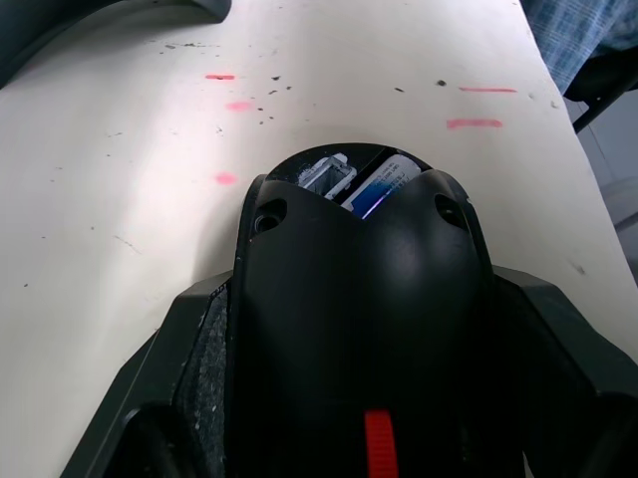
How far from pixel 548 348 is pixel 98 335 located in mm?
103

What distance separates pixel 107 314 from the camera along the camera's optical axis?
104mm

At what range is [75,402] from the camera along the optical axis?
0.305ft

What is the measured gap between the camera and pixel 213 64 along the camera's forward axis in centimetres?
16.0

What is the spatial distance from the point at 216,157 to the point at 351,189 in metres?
0.058

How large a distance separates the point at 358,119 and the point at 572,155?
7.8cm

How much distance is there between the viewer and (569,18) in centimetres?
52.6

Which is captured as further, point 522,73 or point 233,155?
point 522,73

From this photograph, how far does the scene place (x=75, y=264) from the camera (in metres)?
0.111

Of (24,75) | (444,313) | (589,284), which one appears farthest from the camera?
(24,75)

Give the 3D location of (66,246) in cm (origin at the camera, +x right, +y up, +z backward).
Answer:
(-7.5, -0.2, -11.4)

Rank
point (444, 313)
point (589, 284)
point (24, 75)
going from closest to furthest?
1. point (444, 313)
2. point (589, 284)
3. point (24, 75)

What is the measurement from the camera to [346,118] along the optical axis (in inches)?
5.71

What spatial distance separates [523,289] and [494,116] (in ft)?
0.318

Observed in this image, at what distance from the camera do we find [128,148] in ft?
0.441

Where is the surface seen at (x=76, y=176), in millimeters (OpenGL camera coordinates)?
(-81, 21, -128)

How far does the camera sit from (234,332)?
0.252 ft

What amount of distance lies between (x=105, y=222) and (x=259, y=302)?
2.74 inches

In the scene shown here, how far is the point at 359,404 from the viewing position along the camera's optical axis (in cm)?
6.8

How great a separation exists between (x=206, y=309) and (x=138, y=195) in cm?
7.0

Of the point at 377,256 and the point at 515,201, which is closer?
the point at 377,256

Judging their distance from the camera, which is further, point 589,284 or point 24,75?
point 24,75

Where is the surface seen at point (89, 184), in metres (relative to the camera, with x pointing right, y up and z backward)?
(-0.076, 0.018, -0.126)
